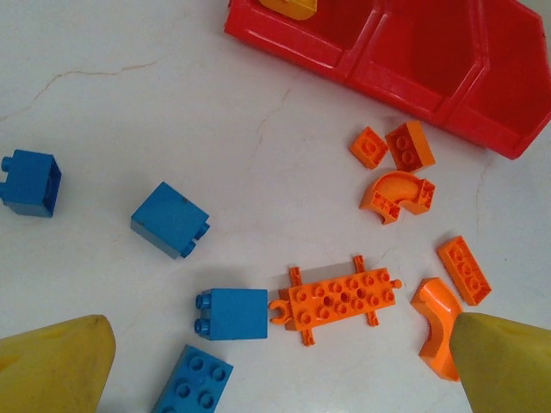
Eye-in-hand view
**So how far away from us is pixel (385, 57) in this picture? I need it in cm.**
38.6 cm, roughly.

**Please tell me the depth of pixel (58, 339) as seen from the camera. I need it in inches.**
3.0 in, roughly.

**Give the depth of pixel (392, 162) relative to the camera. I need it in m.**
Its depth is about 0.354 m.

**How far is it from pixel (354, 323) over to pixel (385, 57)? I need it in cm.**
I get 29.5 cm.

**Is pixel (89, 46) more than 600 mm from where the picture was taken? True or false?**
false

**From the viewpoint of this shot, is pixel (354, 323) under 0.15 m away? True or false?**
false

